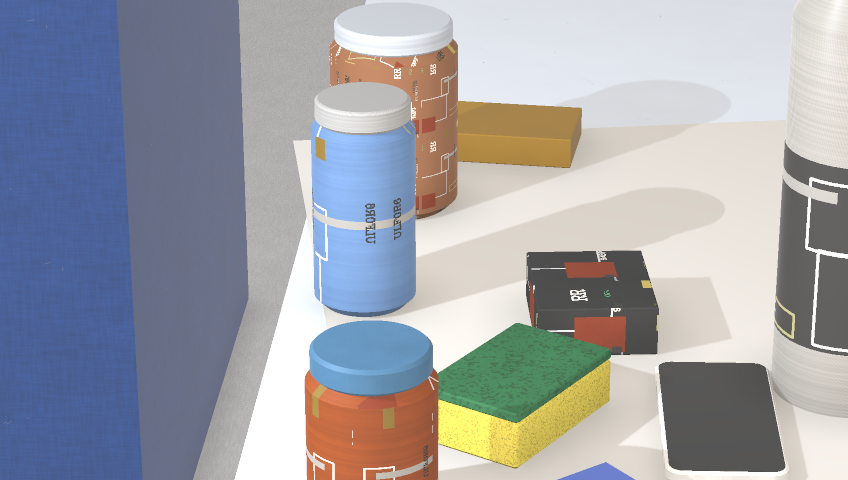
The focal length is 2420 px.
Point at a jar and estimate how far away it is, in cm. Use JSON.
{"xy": [363, 199], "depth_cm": 150.6}
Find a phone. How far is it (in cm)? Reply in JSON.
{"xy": [719, 422], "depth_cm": 138.9}
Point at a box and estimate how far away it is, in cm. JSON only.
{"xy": [518, 134], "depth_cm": 178.6}
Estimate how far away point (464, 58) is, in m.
2.019
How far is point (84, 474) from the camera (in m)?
2.535
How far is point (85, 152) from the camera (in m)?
2.393
